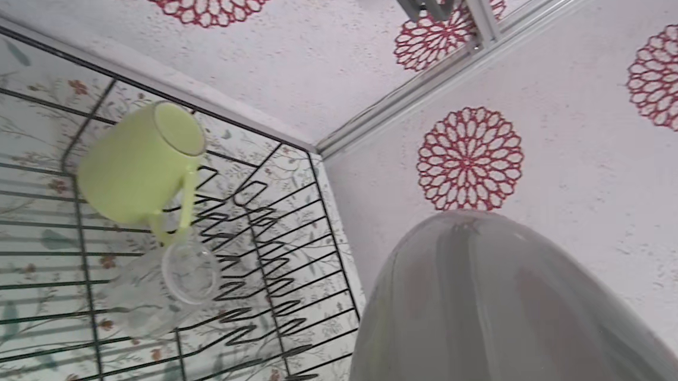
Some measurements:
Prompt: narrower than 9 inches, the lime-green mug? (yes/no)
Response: Yes

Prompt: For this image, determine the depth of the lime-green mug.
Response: 13.3 inches

